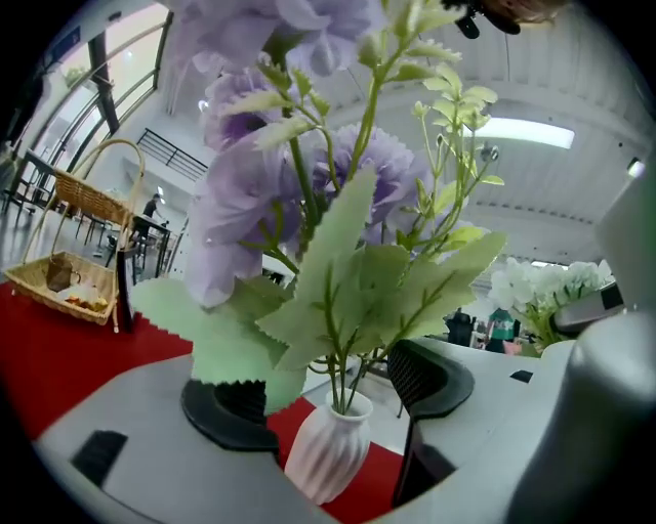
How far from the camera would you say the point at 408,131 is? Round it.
Somewhere near 1.4 m.
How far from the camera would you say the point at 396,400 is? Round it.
Somewhere near 1.3 m.
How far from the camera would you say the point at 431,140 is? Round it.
Somewhere near 1.4 m.
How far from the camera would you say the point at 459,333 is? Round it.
Somewhere near 1.9 m.
